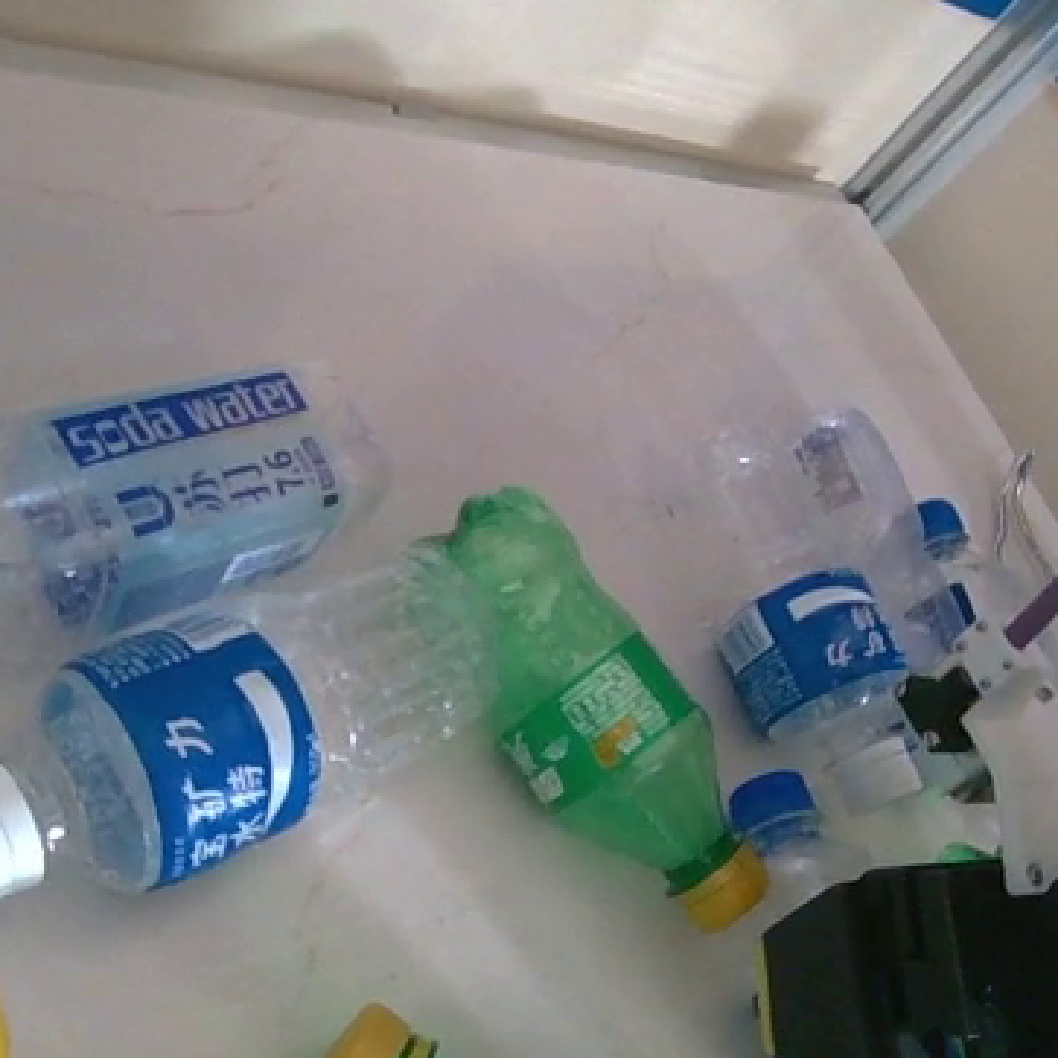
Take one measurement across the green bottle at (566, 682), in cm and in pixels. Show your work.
True size ≈ 15.7 cm
Edge pixels: (453, 530), (738, 914)
Size in the image = √((738 − 453)² + (914 − 530)²) = 478 px
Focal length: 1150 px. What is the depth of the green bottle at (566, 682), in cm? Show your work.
Depth = focal length × true size ÷ size in the image = 1150 × 15.7 ÷ 478 = 37.8 cm
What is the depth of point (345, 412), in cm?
36.3
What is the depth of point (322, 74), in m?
0.554
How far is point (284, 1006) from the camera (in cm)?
31.5
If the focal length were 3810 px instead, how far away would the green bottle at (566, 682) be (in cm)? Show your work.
Depth = focal length × true size ÷ size in the image = 3810 × 15.7 ÷ 478 = 125.1 cm
